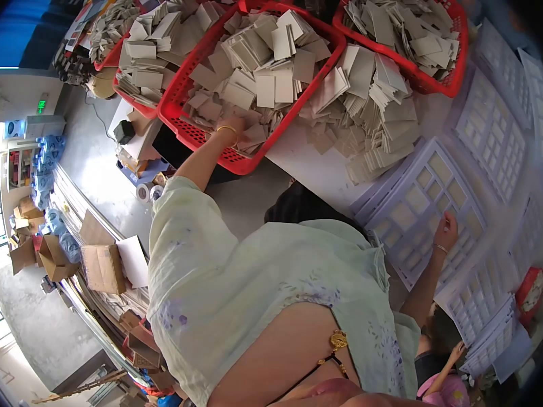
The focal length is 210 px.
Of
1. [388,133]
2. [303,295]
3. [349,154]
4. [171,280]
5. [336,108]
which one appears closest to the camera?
[171,280]

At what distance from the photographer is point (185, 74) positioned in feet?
1.597

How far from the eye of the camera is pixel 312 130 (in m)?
0.577

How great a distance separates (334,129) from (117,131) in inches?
49.48

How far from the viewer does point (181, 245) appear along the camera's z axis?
0.805 ft

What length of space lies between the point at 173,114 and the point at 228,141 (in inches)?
9.16

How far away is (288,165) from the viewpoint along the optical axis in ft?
2.060

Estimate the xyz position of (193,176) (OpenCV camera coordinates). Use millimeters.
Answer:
(-148, -51, 375)

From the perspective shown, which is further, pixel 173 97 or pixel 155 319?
pixel 173 97

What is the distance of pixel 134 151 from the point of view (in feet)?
3.710

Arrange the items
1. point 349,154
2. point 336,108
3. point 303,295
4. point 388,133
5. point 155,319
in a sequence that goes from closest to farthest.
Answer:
1. point 155,319
2. point 303,295
3. point 388,133
4. point 336,108
5. point 349,154

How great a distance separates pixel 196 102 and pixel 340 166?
473 millimetres

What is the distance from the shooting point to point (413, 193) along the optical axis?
49.3cm

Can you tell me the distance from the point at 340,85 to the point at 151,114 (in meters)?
0.572

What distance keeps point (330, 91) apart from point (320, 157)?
0.207m

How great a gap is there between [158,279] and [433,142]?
2.365ft

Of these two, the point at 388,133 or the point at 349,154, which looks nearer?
the point at 388,133

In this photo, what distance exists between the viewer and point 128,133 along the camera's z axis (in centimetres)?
104.6

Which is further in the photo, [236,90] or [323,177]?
[323,177]

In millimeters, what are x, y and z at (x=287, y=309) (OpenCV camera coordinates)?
(19, 116, 210)

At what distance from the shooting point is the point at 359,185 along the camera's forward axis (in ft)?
1.932

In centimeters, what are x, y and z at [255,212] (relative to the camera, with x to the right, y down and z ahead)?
(-9.0, 5.4, 122.1)

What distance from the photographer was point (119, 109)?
3.487 ft
